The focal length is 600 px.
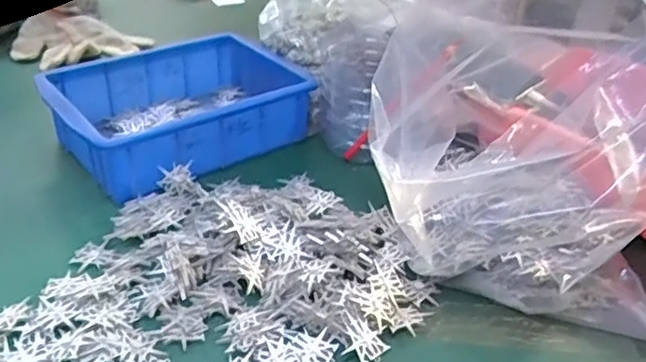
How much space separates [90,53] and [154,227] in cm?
40.0

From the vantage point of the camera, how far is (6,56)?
79.0 centimetres

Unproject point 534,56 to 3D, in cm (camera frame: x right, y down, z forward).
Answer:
(20.1, -11.9, 57.4)

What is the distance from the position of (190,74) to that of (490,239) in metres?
0.414

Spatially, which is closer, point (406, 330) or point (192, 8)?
point (406, 330)

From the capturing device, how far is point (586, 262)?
43.2 cm

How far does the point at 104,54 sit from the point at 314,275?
0.524 meters

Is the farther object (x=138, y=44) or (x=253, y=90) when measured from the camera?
(x=138, y=44)

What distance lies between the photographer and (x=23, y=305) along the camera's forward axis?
43.7 cm

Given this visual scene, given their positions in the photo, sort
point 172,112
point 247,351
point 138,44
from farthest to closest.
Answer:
1. point 138,44
2. point 172,112
3. point 247,351

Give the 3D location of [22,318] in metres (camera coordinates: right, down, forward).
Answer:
(-0.212, 0.097, 0.425)

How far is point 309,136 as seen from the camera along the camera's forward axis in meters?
0.666

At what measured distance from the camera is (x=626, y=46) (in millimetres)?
433

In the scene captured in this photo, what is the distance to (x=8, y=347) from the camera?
402 millimetres

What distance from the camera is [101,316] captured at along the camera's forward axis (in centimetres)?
42.4

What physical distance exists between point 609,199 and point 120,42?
66.4 centimetres

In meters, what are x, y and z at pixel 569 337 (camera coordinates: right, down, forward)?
(0.183, 0.116, 0.445)

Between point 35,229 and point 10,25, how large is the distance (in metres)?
0.453

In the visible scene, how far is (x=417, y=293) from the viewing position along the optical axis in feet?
1.534

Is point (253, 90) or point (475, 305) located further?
point (253, 90)

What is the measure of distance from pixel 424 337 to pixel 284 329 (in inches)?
3.97

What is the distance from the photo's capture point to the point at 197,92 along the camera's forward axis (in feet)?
2.407

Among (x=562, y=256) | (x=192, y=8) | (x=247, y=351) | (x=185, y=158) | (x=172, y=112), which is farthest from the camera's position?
(x=192, y=8)
